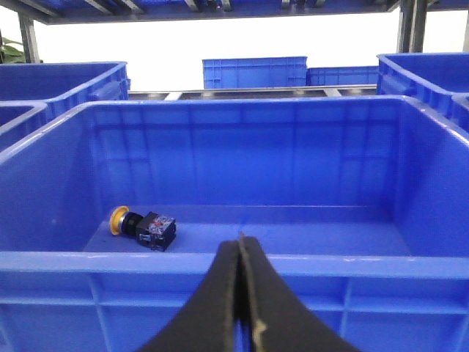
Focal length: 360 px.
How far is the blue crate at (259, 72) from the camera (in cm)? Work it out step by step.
Physical size ≈ 42.2 cm
Edge pixels: (204, 74), (306, 71)
Size in the image = √((306 - 204)² + (74 - 71)²) = 102 px
Depth = focal length × physical size / size in the image = 360 × 42.2 / 102 = 148.9 cm
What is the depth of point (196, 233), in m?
0.478
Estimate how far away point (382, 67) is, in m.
0.719
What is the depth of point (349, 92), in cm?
109.1
